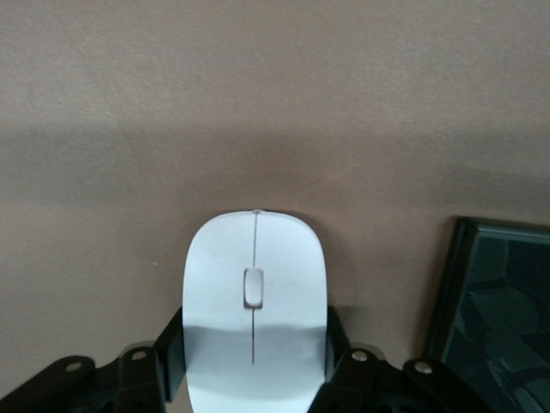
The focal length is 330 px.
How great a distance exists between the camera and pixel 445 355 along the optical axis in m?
0.139

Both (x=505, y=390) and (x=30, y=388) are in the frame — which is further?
(x=505, y=390)

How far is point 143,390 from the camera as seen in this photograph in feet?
0.293

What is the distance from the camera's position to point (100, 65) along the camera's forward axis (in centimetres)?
12.6

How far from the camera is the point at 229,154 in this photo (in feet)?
0.433

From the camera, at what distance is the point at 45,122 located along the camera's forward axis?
0.133m

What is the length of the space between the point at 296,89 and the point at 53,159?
10.3 cm

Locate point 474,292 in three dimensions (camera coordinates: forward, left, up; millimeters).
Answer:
(132, -79, -33)

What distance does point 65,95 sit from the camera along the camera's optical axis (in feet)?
0.425

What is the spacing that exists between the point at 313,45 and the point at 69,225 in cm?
12.5

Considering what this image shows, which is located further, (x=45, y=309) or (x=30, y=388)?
(x=45, y=309)

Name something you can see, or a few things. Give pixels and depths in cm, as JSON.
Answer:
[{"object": "mouse", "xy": [256, 292], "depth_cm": 12.5}]

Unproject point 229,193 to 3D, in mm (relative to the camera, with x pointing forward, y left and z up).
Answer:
(136, 20, 7)

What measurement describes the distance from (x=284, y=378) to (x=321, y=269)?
44mm

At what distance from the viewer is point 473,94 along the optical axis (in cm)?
12.1

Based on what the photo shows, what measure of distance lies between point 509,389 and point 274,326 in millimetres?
106

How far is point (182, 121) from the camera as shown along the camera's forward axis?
0.130m

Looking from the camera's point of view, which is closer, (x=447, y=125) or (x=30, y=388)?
(x=30, y=388)
